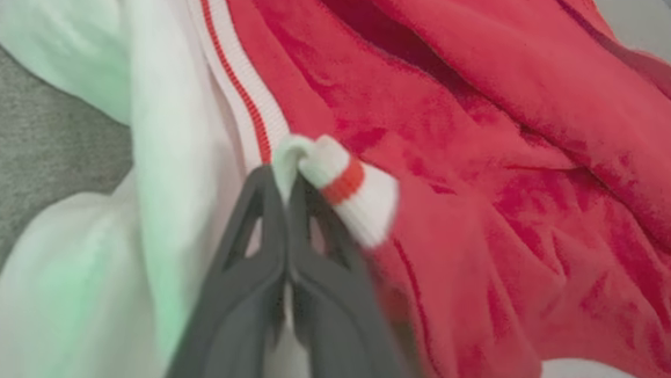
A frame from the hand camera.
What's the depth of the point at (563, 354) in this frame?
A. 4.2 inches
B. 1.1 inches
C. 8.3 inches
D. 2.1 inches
C.

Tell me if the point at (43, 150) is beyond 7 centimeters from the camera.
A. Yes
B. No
A.

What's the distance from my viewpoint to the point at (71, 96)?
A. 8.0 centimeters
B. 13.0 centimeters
B.

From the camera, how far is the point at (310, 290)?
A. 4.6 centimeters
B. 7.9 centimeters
B.

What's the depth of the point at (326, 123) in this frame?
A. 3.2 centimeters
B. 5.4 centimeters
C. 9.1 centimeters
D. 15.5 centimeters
D.

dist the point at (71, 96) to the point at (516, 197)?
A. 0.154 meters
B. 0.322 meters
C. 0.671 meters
A.

